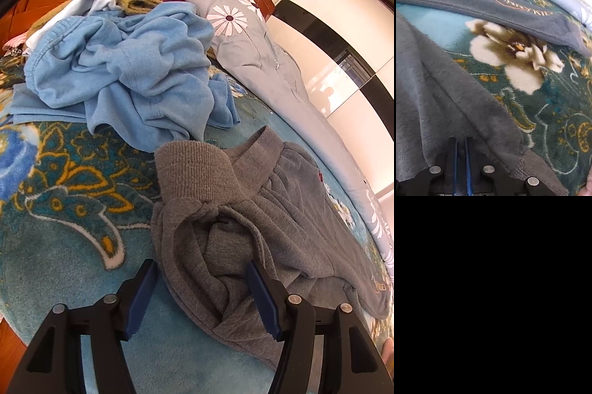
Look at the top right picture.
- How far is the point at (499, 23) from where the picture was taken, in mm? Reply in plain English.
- Relative to the camera, the point at (499, 23) sits at a depth of 217 mm.
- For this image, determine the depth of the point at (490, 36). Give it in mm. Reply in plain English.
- The point at (490, 36) has a depth from the camera of 195 mm.
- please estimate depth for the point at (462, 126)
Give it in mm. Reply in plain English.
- In this image, the depth of the point at (462, 126) is roughly 118 mm.
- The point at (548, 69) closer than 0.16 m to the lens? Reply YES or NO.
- NO.
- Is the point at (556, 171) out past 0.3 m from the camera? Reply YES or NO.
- NO.
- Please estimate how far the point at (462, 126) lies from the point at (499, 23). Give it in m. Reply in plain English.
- The segment joining the point at (462, 126) and the point at (499, 23) has a length of 0.181 m.
